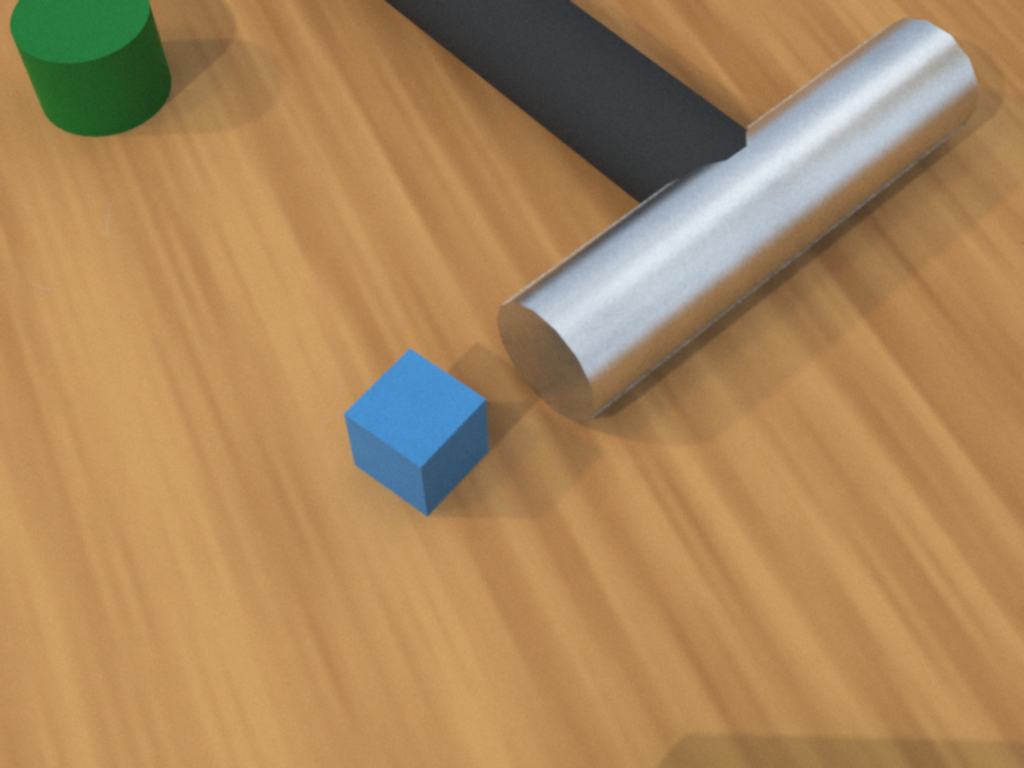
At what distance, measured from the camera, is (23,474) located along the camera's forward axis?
26.2 centimetres

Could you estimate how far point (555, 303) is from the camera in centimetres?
24.9

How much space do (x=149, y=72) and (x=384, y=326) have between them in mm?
82

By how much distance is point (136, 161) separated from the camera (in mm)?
305

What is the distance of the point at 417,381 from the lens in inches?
9.86

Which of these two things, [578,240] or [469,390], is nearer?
[469,390]

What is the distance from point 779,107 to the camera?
28.0 cm

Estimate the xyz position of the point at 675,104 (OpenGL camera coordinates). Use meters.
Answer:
(0.032, 0.055, -0.277)

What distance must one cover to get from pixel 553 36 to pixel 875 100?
66 millimetres

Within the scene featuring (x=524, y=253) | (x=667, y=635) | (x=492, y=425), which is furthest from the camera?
(x=524, y=253)

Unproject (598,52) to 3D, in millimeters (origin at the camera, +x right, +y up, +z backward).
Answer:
(18, 68, -286)

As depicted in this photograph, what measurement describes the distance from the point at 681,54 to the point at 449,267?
8.1cm

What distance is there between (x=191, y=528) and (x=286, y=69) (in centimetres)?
11.8

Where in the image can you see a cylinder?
(93, 62)

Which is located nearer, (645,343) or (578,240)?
(645,343)

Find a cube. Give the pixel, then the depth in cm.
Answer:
[418,431], 24.5 cm

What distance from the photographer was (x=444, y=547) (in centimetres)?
25.2

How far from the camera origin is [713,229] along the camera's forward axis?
25.9 cm

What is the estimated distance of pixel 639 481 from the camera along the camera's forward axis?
0.850 ft
